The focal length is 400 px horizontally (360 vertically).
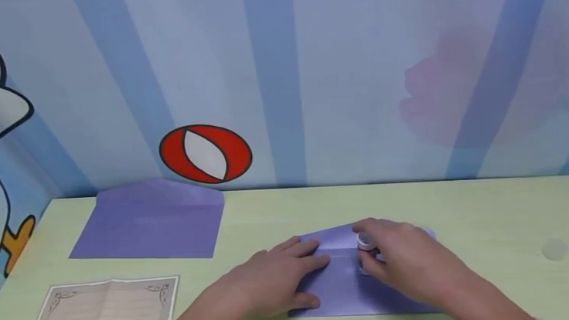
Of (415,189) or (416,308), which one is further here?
(415,189)

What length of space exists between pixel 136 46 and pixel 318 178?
35.1 centimetres

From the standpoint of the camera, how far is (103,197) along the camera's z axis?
26.46 inches

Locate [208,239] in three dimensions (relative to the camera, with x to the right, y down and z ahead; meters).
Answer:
(-0.116, 0.135, 0.616)

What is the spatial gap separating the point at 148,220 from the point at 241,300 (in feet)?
0.89

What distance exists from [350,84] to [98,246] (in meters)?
0.45

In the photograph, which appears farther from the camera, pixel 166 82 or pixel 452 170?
pixel 452 170

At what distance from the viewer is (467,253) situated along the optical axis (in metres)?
0.54

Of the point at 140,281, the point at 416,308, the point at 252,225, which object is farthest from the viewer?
the point at 252,225

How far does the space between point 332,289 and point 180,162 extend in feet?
1.05

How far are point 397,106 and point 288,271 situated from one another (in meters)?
0.29

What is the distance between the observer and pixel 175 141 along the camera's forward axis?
0.62 metres

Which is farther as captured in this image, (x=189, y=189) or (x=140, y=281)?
(x=189, y=189)

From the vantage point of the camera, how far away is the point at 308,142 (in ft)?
2.01

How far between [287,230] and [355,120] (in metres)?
0.21

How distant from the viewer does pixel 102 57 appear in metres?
0.50

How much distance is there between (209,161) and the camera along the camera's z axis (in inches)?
25.51

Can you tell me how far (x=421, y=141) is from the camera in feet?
2.01

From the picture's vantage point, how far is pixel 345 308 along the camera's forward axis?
0.52 meters

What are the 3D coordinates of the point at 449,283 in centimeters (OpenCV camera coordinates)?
(16.7, 13.9, 39.3)

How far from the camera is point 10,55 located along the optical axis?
0.51 metres

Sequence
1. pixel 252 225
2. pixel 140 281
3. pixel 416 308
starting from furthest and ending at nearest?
pixel 252 225
pixel 140 281
pixel 416 308

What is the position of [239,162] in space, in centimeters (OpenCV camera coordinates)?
(-7.3, 0.4, 65.3)
